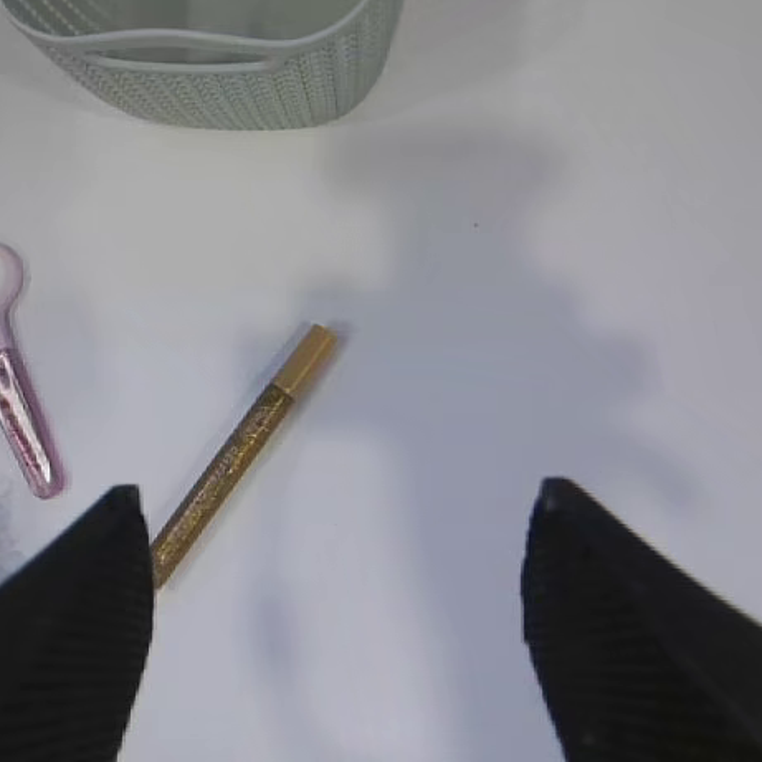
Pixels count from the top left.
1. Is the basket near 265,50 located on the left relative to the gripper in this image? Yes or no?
yes
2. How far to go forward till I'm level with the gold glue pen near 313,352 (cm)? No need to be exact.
21 cm
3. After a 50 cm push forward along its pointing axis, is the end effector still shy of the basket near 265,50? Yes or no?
no
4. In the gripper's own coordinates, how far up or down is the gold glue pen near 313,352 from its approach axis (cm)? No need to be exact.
down 8 cm
